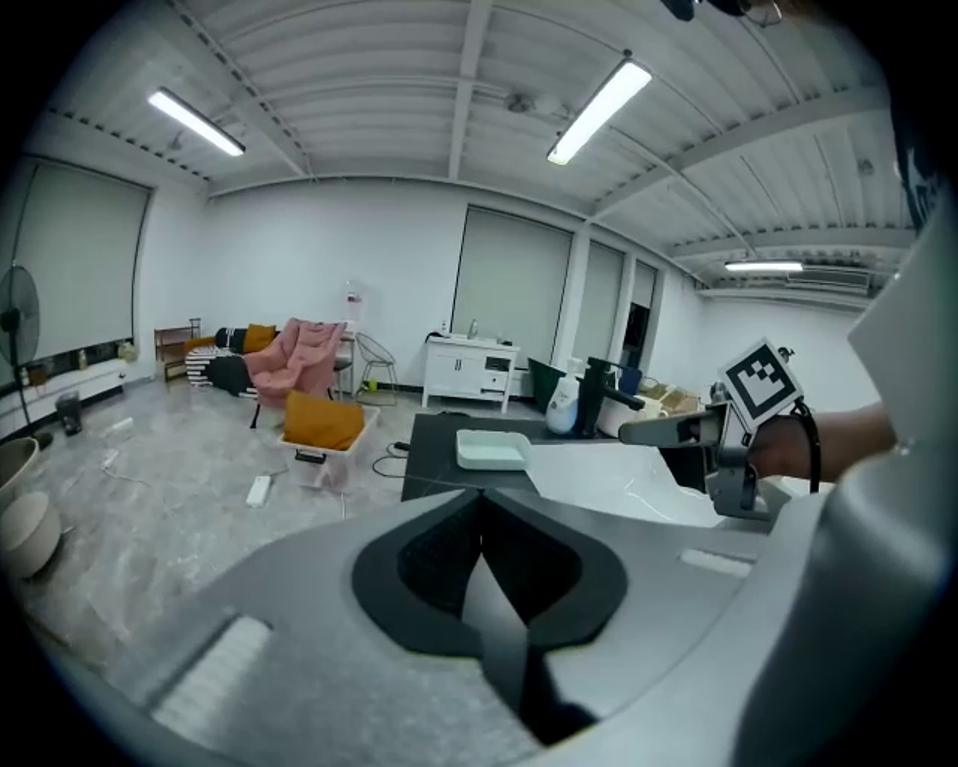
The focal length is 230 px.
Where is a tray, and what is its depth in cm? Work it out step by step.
Position in the image: (490, 448)
Endpoints: (455, 448), (528, 452)
Size in the image = √((528 - 455)² + (452 - 448)²) = 73 px
True size ≈ 12.8 cm
Distance from the camera = focal length × true size / size in the image = 230 × 12.8 / 73 = 40.3 cm
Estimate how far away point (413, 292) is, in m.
2.610
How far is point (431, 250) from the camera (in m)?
2.535
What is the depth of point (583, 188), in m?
2.137
